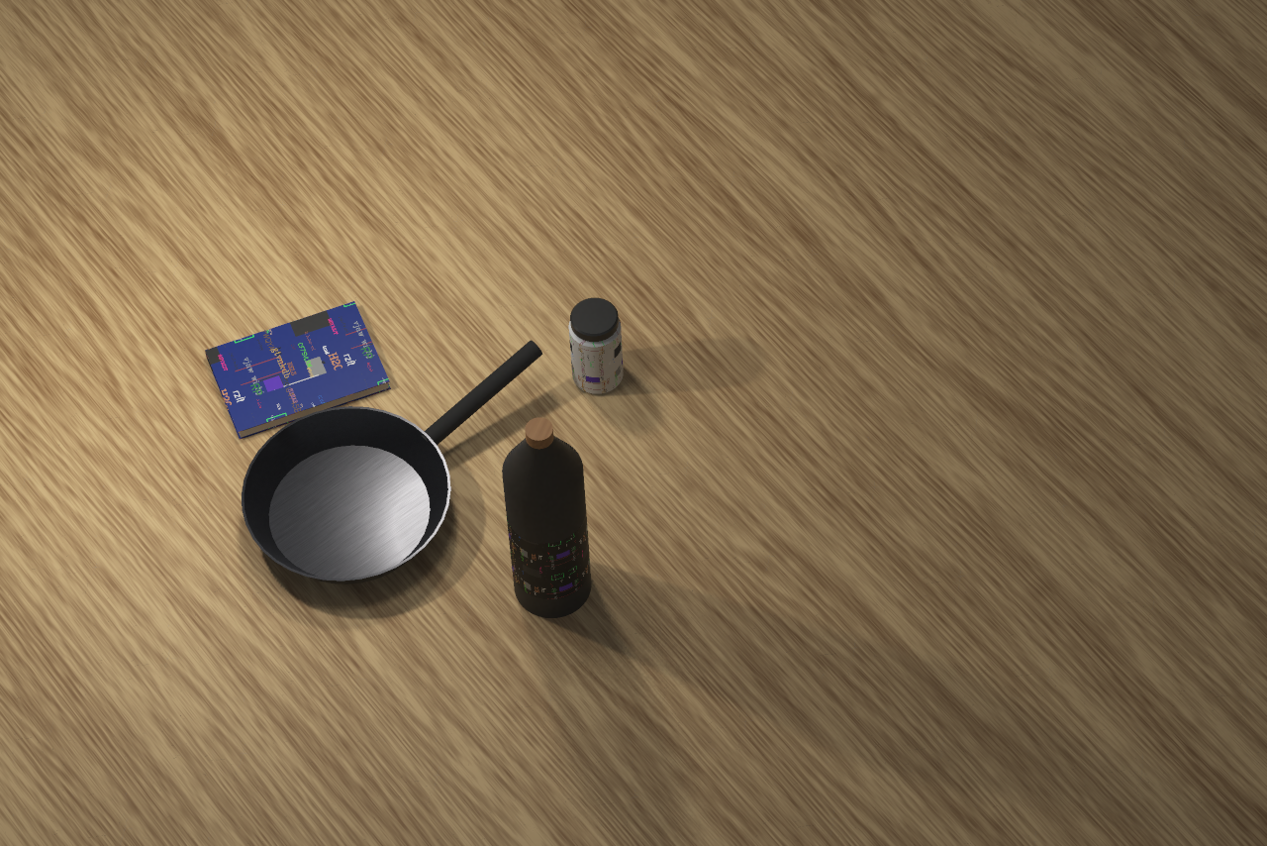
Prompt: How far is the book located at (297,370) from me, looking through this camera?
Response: The book located at (297,370) sits about 4.13 metres away.

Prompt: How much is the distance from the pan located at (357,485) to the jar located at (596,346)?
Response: About 0.32 metres apart.

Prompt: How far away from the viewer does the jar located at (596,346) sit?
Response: Around 4.03 metres.

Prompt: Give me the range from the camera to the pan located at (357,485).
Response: Approximately 4.05 metres.

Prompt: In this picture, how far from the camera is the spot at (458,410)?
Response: 4.04 metres or so.

